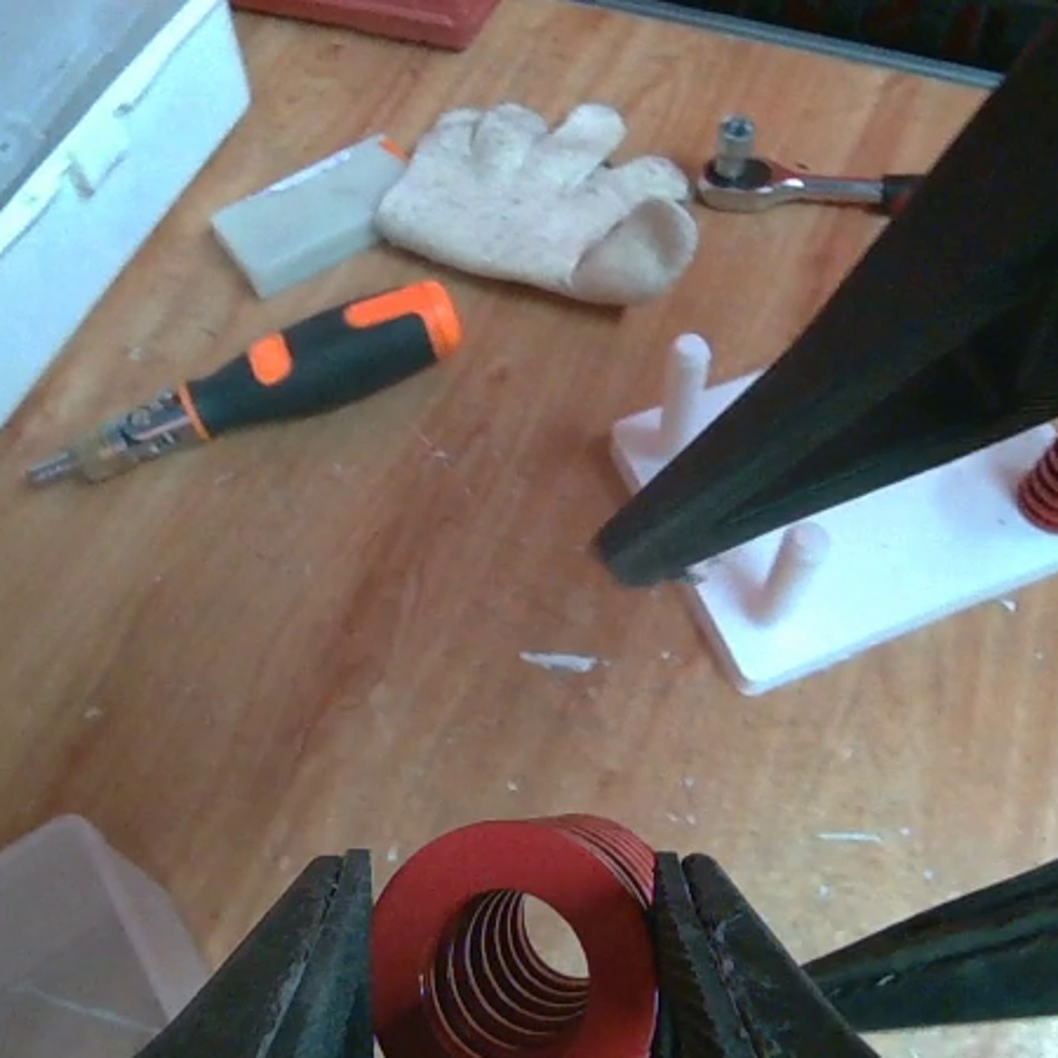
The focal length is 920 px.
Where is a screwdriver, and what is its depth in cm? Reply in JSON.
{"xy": [353, 351], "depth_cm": 37.3}
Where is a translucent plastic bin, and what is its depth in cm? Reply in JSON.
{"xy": [3, 998], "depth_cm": 29.6}
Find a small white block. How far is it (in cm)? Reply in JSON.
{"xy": [932, 546], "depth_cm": 33.6}
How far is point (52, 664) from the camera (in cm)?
35.2
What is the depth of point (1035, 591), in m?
0.34
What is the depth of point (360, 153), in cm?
44.4
